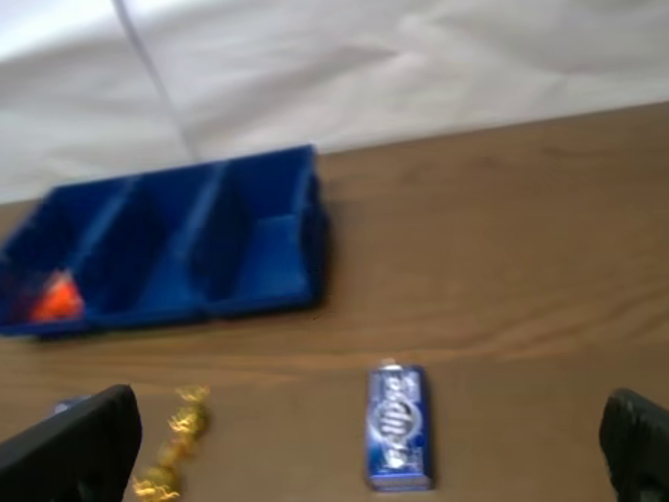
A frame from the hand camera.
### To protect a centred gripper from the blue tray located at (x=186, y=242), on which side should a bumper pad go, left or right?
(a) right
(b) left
b

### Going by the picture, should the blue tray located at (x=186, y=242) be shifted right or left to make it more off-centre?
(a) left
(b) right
a

